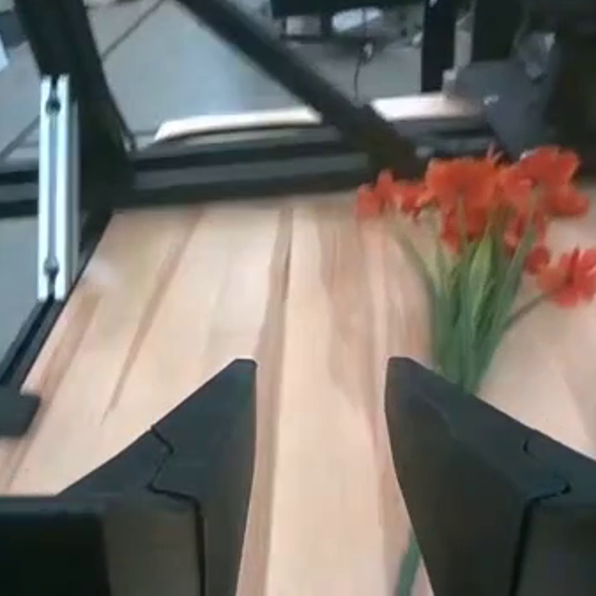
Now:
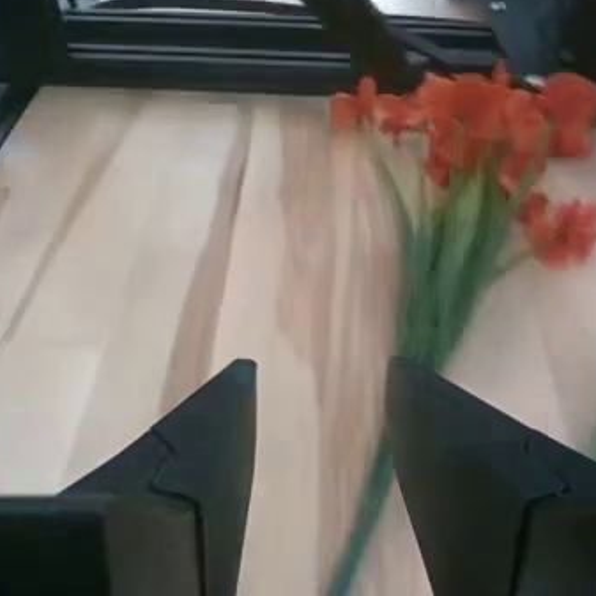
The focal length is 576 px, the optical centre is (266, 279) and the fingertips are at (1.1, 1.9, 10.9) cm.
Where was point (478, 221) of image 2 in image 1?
[489, 275]
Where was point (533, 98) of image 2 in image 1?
[520, 169]
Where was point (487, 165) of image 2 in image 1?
[492, 229]
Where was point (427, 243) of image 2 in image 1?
[448, 298]
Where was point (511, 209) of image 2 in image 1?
[518, 262]
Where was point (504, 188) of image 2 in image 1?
[509, 245]
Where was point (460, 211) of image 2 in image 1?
[473, 268]
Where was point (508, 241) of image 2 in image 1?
[521, 289]
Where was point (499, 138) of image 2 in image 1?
[498, 206]
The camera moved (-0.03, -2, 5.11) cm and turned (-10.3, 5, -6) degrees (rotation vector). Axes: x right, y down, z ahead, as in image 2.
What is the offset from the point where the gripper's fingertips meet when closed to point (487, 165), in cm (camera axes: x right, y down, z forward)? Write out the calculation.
Match in image 1: (492, 229)
Lens distortion: small
Corrected for the turn = (492, 229) rotated by (10.3, -5, 6) degrees = (451, 147)
Disparity in x = 451 − 487 = -36 px
Pixels from centre = 451 − 266 = 185 px
Depth = (focal length × move right − pixels from centre × move ahead) / disparity = (576 × (-0.03) − 185 × 5.11) / (-36) = (-17.28 − 945.35) / (-36) = -962.63 / (-36) = 26.7 cm
Right of the camera = (x − centre x) × depth / focal length = (487 − 266) × 26.7 / 576 = 10.2 cm
Down from the camera = (y − centre y) × depth / focal length = (165 − 279) × 26.7 / 576 = -5.3 cm
From the fingertips = (right, down, depth) − fingertips = (10.2, -5.3, 26.7) − (1.1, 1.9, 10.9) = (9.1, -7.2, 15.8) cm
Is that point where the fingertips would close? no
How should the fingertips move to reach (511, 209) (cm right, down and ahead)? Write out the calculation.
Match in image 1: (518, 262)
Lens distortion: small
Corrected for the turn = (518, 262) rotated by (10.3, -5, 6) degrees = (470, 183)
Disparity in x = 470 − 511 = -41 px
Pixels from centre = 470 − 266 = 204 px
Depth = (focal length × move right − pixels from centre × move ahead) / disparity = (576 × (-0.03) − 204 × 5.11) / (-41) = (-17.28 − 1042.44) / (-41) = -1059.72 / (-41) = 25.8 cm
Right of the camera = (x − centre x) × depth / focal length = (511 − 266) × 25.8 / 576 = 11.0 cm
Down from the camera = (y − centre y) × depth / focal length = (209 − 279) × 25.8 / 576 = -3.1 cm
From the fingertips = (right, down, depth) − fingertips = (11.0, -3.1, 25.8) − (1.1, 1.9, 10.9) = (9.9, -5.0, 14.9) cm
Is that point where the fingertips would close? no
